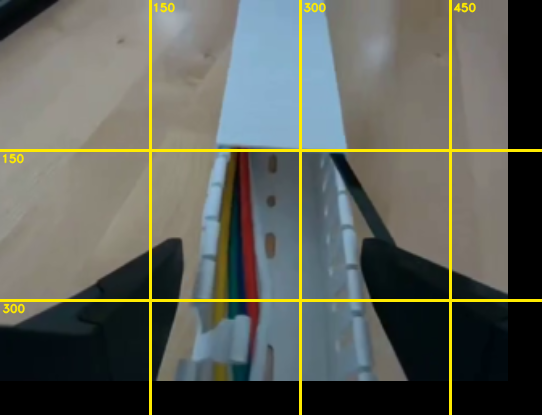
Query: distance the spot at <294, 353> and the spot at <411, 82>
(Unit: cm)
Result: 19.8
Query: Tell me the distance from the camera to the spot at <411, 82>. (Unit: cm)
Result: 23.8
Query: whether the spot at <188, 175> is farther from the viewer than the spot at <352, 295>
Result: Yes.
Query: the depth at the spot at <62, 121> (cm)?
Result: 20.3
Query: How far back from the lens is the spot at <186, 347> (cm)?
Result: 12.9
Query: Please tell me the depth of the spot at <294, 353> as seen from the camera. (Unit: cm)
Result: 12.6
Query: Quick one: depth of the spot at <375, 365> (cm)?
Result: 12.7
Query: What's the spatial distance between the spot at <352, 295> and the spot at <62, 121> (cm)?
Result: 19.2
